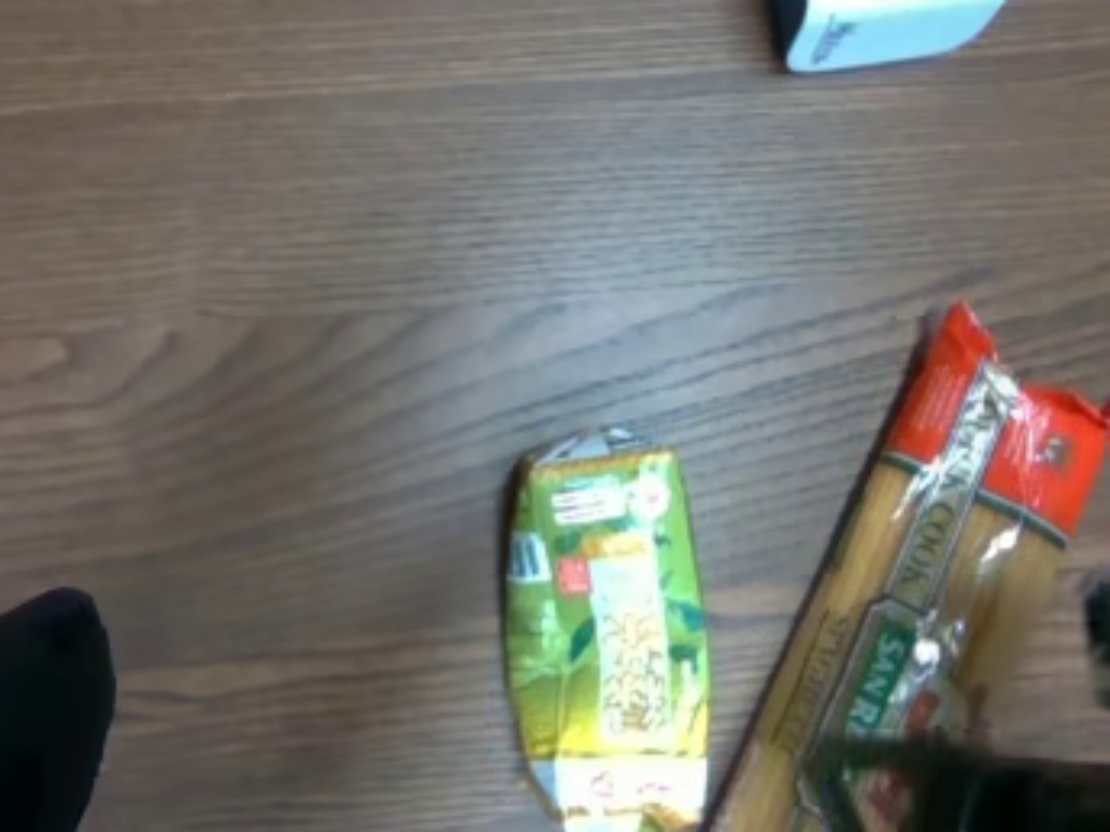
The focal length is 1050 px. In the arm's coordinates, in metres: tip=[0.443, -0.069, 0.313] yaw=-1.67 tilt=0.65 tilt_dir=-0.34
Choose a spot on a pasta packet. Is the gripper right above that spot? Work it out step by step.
Pasta packet: at (937, 578)
Going straight down, the gripper lands at: (488, 505)
Error right in the image: about 0.171 m
Error up in the image: about -0.025 m
Image right, in the arm's axes = (cos(yaw), sin(yaw)) = (cos(-1.67), sin(-1.67)) = (-0.099, -0.995)
Image up, in the arm's axes = (-sin(yaw), cos(yaw)) = (0.995, -0.099)
Move = error right * image right + error up * image up = 0.171 * (-0.099, -0.995) + (-0.025) * (0.995, -0.099) = (-0.042, -0.168) m
New position = tip + move = (0.443, -0.069) + (-0.042, -0.168) = (0.401, -0.237) m
Distance to move = sqrt((-0.042)^2 + (-0.168)^2) = 0.173 m
Lined up (within 0.02 m)? 0.173 >= 0.02, so no
